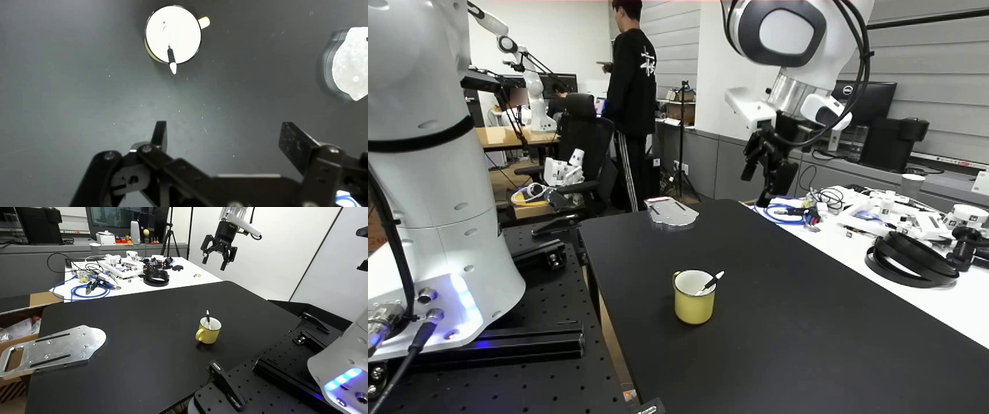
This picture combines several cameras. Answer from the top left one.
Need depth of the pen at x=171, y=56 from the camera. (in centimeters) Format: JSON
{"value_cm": 34.3}
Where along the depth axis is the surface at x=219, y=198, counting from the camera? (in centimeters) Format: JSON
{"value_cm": 7.2}
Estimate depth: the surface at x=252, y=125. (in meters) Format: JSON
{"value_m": 0.513}
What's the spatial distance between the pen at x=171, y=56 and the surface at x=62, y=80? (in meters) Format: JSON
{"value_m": 0.213}
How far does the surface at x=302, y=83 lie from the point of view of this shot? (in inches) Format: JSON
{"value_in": 21.0}
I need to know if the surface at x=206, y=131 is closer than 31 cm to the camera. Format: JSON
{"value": false}
